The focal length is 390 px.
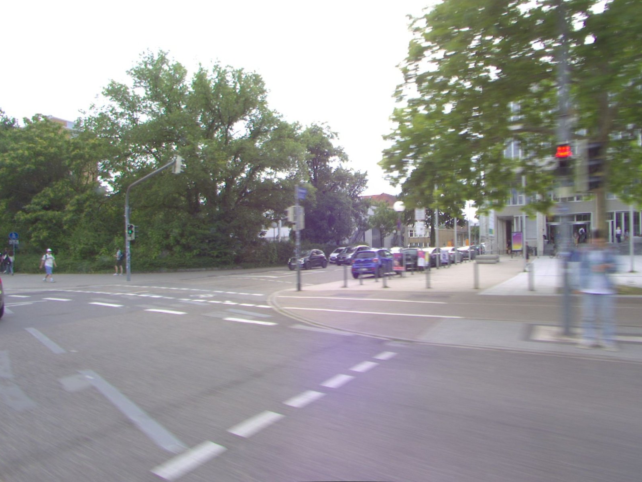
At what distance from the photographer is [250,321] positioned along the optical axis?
30.0 ft

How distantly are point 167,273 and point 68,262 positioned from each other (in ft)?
22.9

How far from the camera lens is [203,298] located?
13.7m

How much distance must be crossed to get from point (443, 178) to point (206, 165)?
63.2 ft

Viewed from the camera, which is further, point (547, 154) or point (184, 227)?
point (184, 227)

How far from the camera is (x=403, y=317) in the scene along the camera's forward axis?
917cm

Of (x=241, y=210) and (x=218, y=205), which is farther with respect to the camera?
(x=241, y=210)

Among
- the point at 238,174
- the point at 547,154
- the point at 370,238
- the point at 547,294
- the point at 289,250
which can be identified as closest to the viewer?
the point at 547,294

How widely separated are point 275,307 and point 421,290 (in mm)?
5214

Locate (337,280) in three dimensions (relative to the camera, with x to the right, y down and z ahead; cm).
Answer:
(90, 207, 2131)

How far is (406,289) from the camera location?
14258 millimetres

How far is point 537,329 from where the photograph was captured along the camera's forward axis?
24.1ft

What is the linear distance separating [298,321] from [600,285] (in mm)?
6030

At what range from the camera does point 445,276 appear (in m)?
21.9

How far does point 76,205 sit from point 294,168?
57.6ft

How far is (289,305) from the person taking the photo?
11777mm

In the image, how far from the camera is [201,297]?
1394 cm

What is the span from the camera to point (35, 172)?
35.3m

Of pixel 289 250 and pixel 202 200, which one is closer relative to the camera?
pixel 202 200

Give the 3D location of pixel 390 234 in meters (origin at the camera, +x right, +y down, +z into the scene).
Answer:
(11.84, -1.04, 66.17)

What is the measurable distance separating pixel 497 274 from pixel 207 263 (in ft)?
67.9

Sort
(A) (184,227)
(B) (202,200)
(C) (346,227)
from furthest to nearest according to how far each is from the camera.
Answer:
1. (C) (346,227)
2. (B) (202,200)
3. (A) (184,227)

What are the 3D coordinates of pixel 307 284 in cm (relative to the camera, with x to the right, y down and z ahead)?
(-63, 204, 1895)
